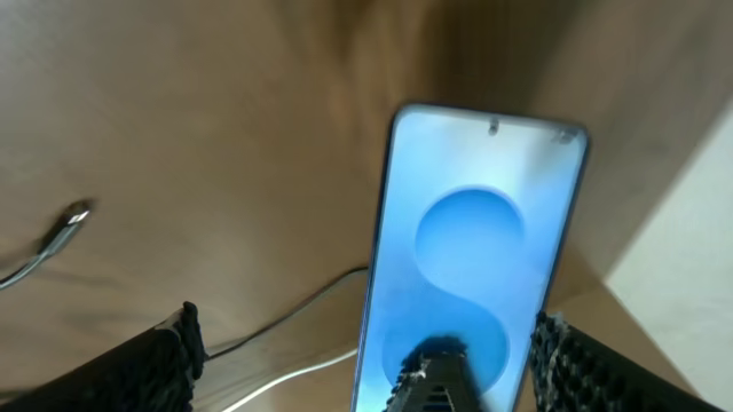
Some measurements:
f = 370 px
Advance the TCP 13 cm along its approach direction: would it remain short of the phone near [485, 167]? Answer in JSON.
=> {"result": false}
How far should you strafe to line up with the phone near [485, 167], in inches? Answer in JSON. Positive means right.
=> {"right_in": 1.7}
